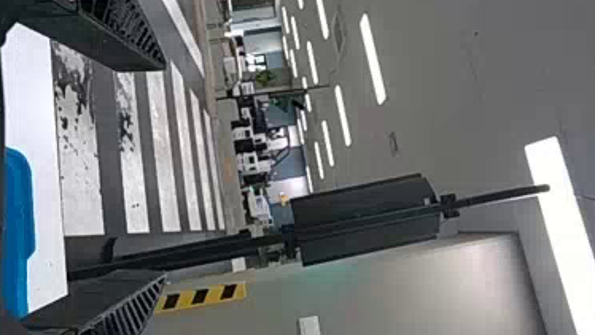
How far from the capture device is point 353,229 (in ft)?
5.343

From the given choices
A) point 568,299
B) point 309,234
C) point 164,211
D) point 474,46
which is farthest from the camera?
point 164,211

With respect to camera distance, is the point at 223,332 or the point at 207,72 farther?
the point at 207,72

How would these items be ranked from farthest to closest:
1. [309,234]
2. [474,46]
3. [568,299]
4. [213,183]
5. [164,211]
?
[213,183]
[164,211]
[474,46]
[568,299]
[309,234]

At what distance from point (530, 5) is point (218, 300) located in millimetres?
2566

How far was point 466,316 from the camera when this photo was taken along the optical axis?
2250 mm

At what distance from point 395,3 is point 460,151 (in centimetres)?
189.2

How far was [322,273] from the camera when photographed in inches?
90.22

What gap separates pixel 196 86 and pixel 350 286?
477.3 cm

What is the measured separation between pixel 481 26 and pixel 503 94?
520 millimetres

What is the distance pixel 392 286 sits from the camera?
228.0cm

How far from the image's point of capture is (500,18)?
2210 millimetres

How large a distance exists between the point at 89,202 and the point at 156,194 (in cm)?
114.7

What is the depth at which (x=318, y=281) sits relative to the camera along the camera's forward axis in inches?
89.84

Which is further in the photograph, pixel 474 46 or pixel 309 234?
pixel 474 46

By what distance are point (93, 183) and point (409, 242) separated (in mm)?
1880

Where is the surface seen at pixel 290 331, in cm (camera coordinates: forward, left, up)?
(222.1, 4.7, -106.0)

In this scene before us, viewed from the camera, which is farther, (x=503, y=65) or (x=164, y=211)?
(x=164, y=211)

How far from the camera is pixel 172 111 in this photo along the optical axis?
420.5cm

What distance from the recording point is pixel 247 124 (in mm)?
9774

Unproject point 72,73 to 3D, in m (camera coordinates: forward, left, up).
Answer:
(2.078, 1.376, 0.574)

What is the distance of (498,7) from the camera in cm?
221.5

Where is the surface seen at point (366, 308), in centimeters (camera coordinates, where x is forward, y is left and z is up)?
(225.1, -45.0, -92.6)
